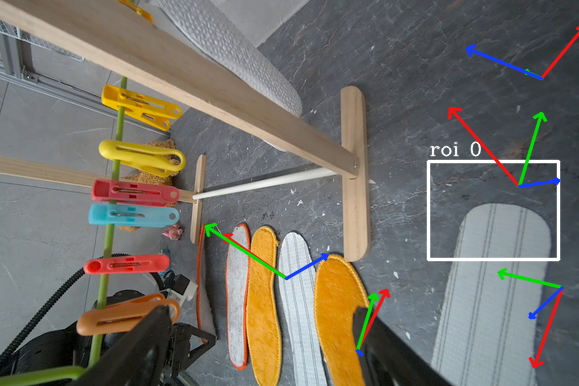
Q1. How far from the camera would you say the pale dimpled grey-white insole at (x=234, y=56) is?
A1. approx. 25.9 cm

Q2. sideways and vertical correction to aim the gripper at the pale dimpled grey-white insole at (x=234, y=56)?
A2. left by 3.9 cm and up by 10.9 cm

